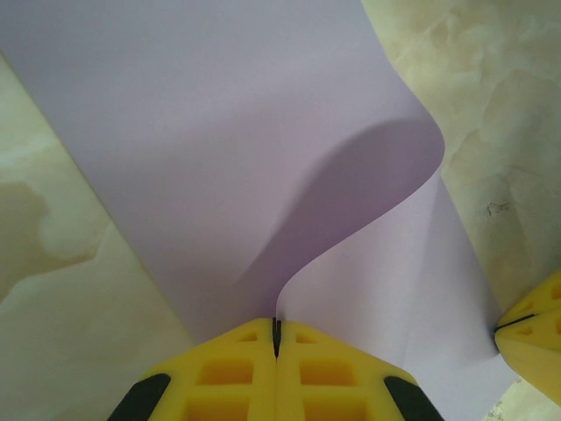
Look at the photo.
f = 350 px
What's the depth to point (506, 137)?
13.2 centimeters.

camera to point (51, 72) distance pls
8.3 centimeters.

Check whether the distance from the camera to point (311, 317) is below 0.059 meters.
No.

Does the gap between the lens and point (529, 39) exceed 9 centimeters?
Yes.

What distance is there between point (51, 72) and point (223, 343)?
7.7 centimeters.

